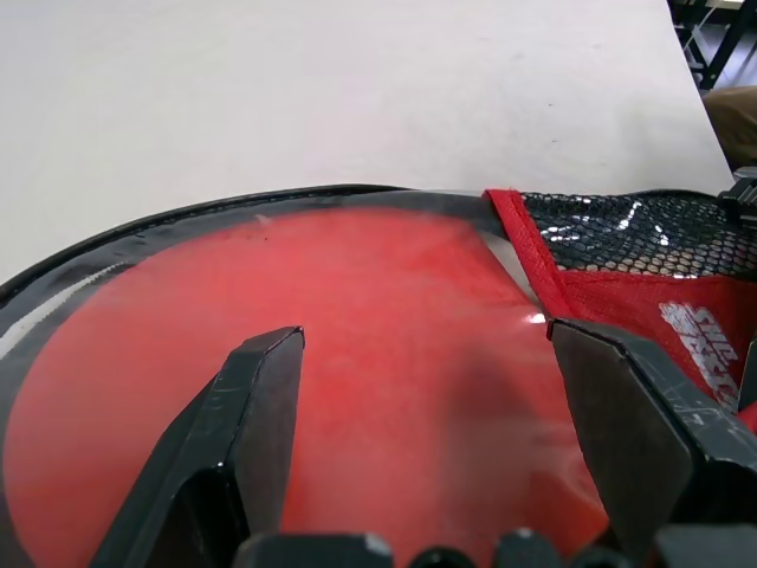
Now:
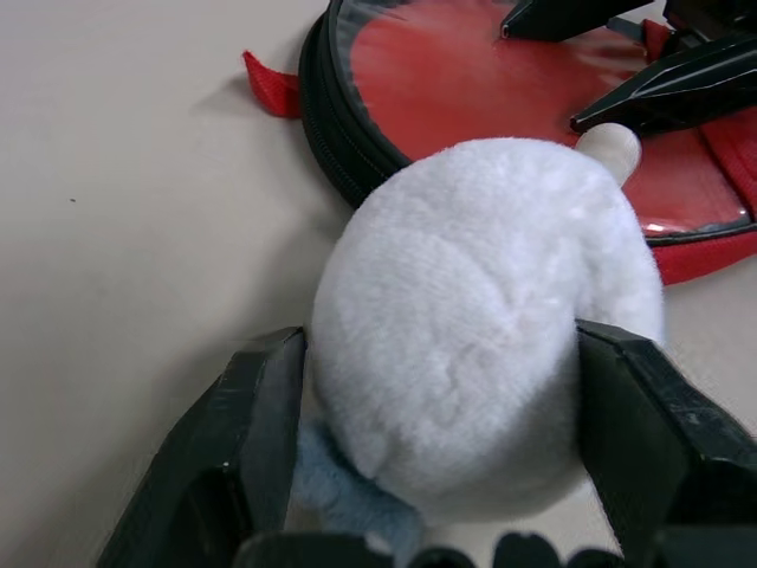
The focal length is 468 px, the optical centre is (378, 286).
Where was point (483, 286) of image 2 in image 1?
out of view
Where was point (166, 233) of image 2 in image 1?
out of view
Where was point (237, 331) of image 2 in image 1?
out of view
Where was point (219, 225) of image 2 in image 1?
out of view
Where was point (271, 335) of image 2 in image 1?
on the gripper
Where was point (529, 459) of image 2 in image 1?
out of view
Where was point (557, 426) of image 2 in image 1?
out of view
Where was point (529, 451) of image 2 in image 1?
out of view
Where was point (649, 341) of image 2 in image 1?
on the gripper
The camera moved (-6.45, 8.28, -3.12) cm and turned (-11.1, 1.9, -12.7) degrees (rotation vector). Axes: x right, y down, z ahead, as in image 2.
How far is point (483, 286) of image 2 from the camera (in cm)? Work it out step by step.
In image 1: out of view, so can't triangulate
Estimated depth: about 8.3 cm
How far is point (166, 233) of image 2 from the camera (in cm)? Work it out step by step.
In image 1: out of view, so can't triangulate
Estimated depth: about 14.1 cm
